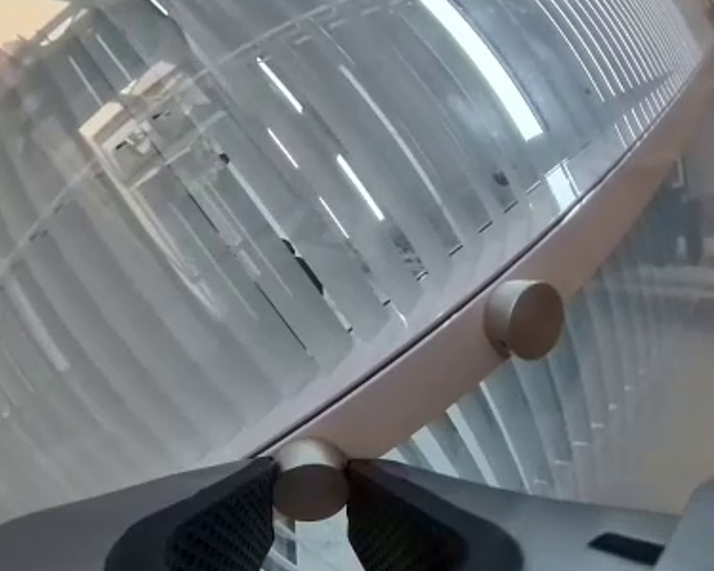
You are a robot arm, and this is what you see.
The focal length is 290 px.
> Tell me if the point at (396, 381) is beyond 8 cm from the camera.
A. No
B. Yes
B. Yes
> Estimate how far the point at (379, 480) lies from the point at (389, 375) in the physical scene.
A. 1.5 cm
B. 2.5 cm
C. 1.0 cm
D. 4.0 cm
D. 4.0 cm
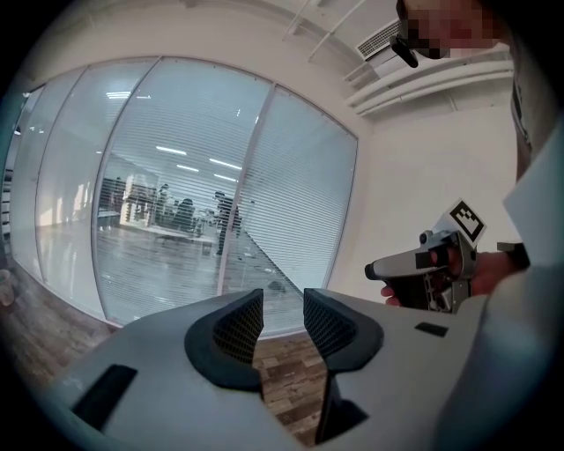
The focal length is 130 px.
> Tell me if the point at (278, 151) is beyond 200 cm from the camera.
A. Yes
B. No
B. No
> Estimate how far the point at (259, 240) lies from the point at (363, 133) in the physical scene.
A. 368.3 cm
B. 1494.6 cm
C. 182.8 cm
D. 742.0 cm
C. 182.8 cm
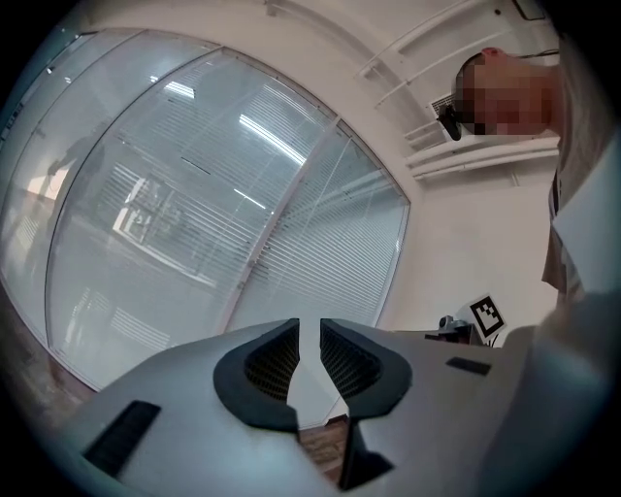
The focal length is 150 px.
> Tell me if the point at (222, 294) is beyond 140 cm from the camera.
A. No
B. Yes
A. No
> Estimate how far the point at (264, 229) lies from the point at (222, 294) in the physical scene.
A. 35.7 cm
B. 20.0 cm
A. 35.7 cm
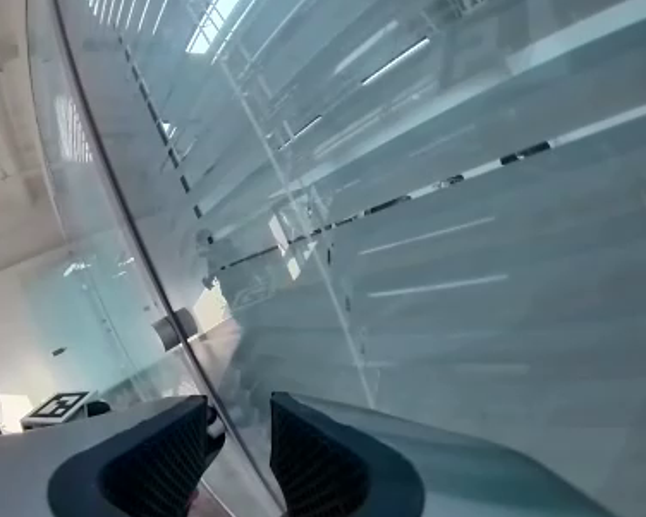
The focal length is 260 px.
> Tell me if the point at (389, 153) is beyond 7 cm from the camera.
A. No
B. Yes
B. Yes
> Estimate how far the point at (208, 35) lies from the point at (164, 179) in the physical scene.
A. 23.5 cm
B. 11.8 cm
B. 11.8 cm
